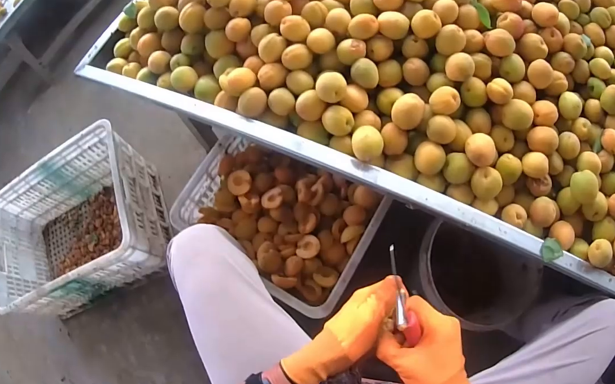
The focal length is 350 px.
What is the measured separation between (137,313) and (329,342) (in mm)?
731

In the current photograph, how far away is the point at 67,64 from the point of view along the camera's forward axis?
111.7 centimetres

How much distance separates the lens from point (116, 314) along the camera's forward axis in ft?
2.694

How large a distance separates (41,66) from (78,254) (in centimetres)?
83.9

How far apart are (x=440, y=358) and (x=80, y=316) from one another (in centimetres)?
100.2

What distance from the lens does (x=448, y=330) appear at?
29.4 cm

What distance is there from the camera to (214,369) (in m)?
0.418

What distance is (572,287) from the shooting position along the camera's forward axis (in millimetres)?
462

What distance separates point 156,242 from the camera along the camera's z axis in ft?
2.479

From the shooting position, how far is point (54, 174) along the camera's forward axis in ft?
2.476

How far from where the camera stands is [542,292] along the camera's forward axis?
0.527m

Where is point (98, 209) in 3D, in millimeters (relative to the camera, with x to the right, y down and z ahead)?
(-629, 47, 904)

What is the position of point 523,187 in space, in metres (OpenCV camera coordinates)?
(0.316, -0.009, 0.436)

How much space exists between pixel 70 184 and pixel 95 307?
35.6 cm

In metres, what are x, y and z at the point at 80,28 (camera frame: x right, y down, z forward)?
(-0.939, -0.678, 1.079)

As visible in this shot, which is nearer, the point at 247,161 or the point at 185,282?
the point at 185,282

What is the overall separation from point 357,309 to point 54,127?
1.295m

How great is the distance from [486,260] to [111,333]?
104.1 centimetres

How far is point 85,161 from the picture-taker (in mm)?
782
